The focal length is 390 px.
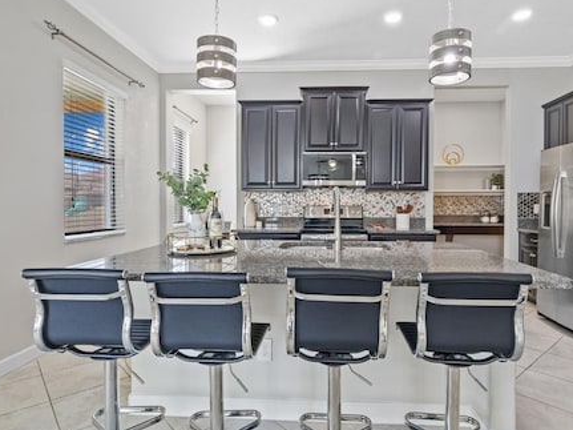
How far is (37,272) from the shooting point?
4.89 ft

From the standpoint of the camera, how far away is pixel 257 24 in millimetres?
3978

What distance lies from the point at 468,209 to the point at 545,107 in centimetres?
211

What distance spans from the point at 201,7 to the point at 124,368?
3.22 meters

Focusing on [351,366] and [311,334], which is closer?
[311,334]

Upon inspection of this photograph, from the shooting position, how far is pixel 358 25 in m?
3.94

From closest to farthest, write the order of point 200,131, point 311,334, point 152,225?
point 311,334 → point 152,225 → point 200,131

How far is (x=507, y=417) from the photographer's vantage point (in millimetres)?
1825

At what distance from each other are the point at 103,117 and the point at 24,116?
1.16 m

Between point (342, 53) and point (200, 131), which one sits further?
point (200, 131)

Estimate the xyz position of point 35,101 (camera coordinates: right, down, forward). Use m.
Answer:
(-1.96, -0.89, 3.15)

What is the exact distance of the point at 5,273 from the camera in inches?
113

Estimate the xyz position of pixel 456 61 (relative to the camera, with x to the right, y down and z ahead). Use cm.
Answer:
(90, -80, 198)

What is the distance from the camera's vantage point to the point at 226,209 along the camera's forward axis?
277 inches

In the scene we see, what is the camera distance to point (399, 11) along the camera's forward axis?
11.9 feet

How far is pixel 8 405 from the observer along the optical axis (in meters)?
2.44

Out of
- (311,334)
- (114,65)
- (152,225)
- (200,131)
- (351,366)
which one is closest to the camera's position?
(311,334)

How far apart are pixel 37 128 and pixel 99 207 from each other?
3.74ft

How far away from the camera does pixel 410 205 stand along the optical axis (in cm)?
492

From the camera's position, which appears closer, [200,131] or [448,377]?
[448,377]

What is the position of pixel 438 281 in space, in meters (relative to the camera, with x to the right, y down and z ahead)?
(0.52, 0.23, 1.30)

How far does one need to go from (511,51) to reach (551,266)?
2.58 meters

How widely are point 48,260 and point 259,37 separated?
303cm
